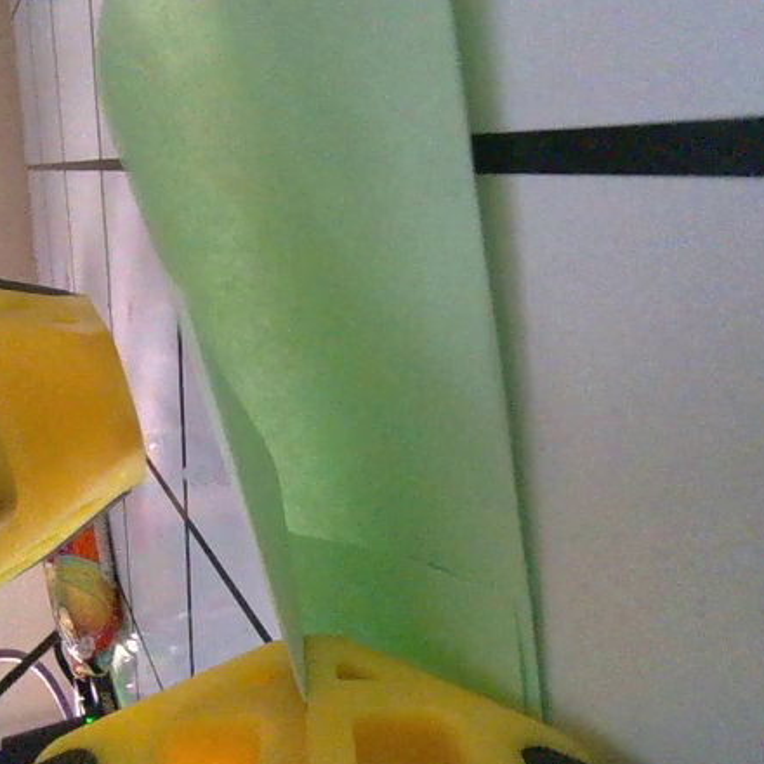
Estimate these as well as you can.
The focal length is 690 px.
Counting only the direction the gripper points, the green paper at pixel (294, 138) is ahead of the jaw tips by 27 mm.
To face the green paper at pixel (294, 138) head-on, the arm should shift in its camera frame up.
